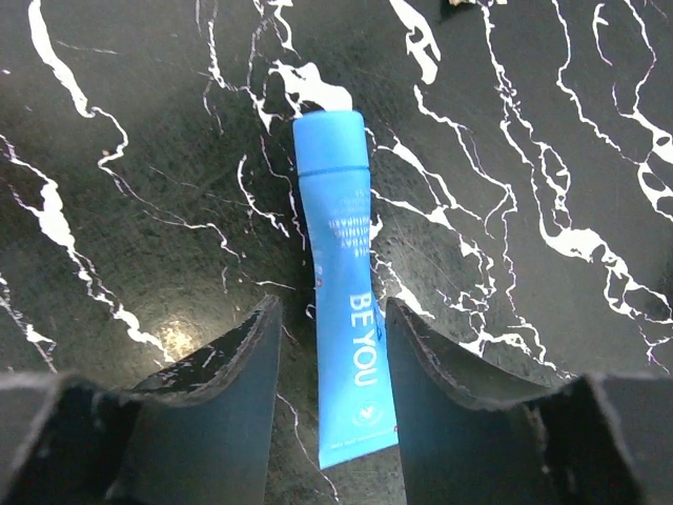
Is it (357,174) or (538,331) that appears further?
(538,331)

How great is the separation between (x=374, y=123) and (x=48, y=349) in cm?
17.8

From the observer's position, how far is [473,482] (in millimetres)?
64

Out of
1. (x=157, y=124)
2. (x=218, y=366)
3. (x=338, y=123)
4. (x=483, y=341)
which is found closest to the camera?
(x=218, y=366)

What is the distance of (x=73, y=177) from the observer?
0.578 ft

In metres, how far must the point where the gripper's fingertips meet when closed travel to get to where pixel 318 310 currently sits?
0.024

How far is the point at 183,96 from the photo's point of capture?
0.580 feet

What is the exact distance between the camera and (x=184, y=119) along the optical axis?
178 millimetres

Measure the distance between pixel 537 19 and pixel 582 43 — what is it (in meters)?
0.024

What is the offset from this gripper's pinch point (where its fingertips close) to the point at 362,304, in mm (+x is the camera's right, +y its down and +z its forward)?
(10, 0, 16)

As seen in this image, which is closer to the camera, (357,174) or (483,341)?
(357,174)

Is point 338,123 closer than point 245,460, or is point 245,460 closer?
point 245,460

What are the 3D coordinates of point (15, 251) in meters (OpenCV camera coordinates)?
(-0.142, -0.002, 0.177)

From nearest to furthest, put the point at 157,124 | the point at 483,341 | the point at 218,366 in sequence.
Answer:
the point at 218,366
the point at 157,124
the point at 483,341

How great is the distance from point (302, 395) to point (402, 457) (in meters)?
0.084

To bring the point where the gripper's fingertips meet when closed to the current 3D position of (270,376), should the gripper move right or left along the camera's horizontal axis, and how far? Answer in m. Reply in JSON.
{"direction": "left", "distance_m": 0.019}

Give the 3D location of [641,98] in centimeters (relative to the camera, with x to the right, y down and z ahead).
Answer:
(14.4, -7.6, 19.5)

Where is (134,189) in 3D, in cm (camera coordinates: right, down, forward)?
(-9.0, -2.9, 17.9)

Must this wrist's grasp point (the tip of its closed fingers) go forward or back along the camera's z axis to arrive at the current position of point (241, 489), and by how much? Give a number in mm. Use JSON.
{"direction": "back", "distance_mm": 61}

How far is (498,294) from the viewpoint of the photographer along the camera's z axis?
19.8cm

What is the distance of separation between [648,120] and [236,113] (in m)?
0.195

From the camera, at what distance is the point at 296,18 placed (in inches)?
6.98

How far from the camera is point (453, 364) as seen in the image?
8.6 centimetres

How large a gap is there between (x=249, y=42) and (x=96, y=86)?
68 millimetres

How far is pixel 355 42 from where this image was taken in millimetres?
181

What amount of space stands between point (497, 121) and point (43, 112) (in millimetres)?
199

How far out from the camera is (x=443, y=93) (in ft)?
0.611
